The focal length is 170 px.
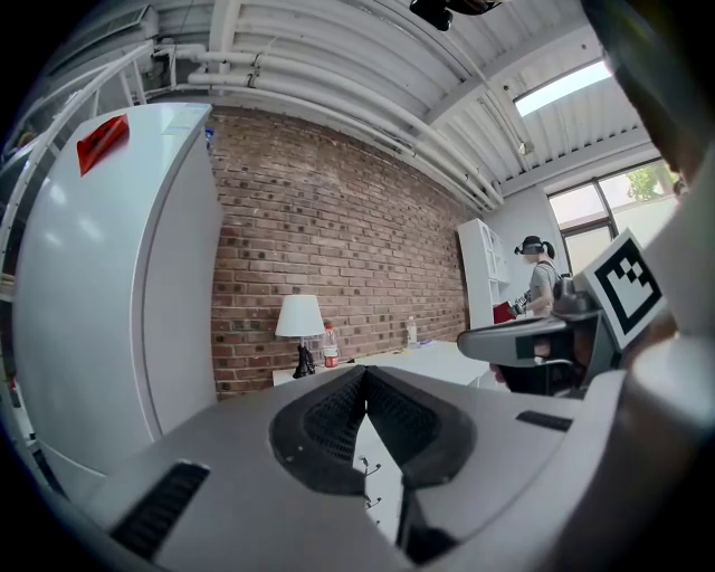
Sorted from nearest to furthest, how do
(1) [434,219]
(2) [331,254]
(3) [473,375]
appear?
(3) [473,375] < (2) [331,254] < (1) [434,219]

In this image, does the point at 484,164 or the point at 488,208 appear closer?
the point at 484,164

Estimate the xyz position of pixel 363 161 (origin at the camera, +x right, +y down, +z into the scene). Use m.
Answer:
(0.043, -1.022, 1.228)

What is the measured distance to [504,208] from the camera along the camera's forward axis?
211.5 cm

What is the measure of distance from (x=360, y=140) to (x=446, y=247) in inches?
52.55

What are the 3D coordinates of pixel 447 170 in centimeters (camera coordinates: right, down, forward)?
(103.8, -132.9, 162.2)

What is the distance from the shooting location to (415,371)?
2.276 ft

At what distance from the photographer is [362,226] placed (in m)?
1.108

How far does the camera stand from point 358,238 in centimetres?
107.6

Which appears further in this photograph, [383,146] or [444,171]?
[444,171]

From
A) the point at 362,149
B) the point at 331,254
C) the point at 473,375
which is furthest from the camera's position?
the point at 362,149

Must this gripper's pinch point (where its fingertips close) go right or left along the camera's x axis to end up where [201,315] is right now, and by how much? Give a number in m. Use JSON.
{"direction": "left", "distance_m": 0.570}

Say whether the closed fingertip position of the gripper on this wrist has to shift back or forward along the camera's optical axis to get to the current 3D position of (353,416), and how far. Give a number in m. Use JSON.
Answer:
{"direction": "back", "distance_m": 0.023}

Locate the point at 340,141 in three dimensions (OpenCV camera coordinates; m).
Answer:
(-0.151, -1.177, 1.145)

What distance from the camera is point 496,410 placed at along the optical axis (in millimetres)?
45

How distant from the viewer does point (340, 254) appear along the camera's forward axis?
0.996m

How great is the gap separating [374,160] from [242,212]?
46.52 inches

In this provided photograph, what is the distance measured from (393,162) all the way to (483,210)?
2029 mm

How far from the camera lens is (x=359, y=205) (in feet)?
3.683

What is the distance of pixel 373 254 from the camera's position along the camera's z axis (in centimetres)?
112.0

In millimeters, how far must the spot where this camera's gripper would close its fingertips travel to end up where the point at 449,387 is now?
54

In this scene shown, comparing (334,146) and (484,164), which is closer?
(334,146)

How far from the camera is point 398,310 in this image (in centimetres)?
115.8

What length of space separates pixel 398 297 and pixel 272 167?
1.193 m

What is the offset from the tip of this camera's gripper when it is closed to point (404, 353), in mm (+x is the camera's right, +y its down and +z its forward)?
(283, 385, 887)

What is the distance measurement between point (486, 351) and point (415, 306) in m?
1.175

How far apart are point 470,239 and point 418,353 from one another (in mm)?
1351
